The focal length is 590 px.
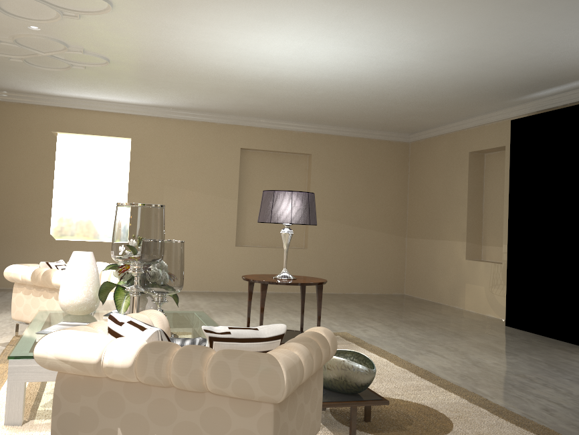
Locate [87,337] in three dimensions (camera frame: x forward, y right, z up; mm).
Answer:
(1867, -631, -375)

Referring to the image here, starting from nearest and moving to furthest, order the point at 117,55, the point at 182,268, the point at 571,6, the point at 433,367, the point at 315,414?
the point at 315,414 → the point at 182,268 → the point at 571,6 → the point at 433,367 → the point at 117,55

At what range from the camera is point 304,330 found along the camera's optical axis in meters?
5.33

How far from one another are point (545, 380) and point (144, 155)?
17.9ft

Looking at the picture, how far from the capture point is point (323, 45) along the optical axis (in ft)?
15.4

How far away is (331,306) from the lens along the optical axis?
699cm

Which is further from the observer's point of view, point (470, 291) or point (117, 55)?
point (470, 291)

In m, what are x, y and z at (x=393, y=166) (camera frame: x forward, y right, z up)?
(8.70, 1.53, 0.75)

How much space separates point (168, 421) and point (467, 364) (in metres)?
3.01

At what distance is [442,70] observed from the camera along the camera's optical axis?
17.2ft

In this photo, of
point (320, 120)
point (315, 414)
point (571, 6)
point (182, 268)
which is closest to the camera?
point (315, 414)

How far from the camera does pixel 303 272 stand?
8.28 metres

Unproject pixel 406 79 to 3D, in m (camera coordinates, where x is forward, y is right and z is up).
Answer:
(5.62, 1.12, 1.31)

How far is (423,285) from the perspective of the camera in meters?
8.27

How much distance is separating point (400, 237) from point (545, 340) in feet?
11.4

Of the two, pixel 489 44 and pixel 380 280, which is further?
pixel 380 280

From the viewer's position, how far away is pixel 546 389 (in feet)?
12.1

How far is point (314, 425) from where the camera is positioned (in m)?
2.15

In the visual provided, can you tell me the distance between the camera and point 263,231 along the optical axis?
325 inches

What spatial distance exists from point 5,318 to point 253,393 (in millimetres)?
4220

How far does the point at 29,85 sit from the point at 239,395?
20.0 feet

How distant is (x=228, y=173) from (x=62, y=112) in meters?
2.23

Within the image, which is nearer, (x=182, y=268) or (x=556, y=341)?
(x=182, y=268)
